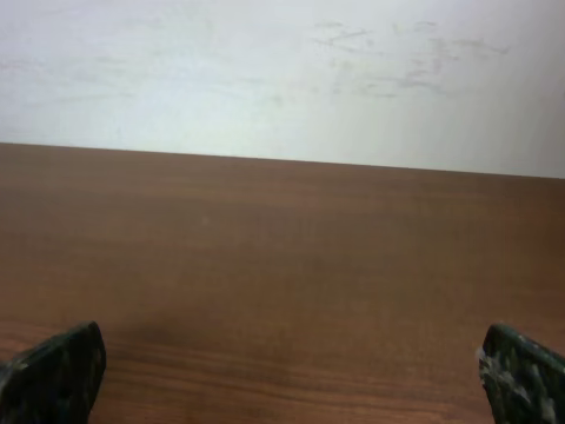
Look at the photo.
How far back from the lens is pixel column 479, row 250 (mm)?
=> 422 mm
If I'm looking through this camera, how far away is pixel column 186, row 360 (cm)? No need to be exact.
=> 29 cm
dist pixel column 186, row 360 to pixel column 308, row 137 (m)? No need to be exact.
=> 0.40 m
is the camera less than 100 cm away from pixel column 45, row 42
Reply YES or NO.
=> YES
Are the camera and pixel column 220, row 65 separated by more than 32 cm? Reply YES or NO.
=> YES
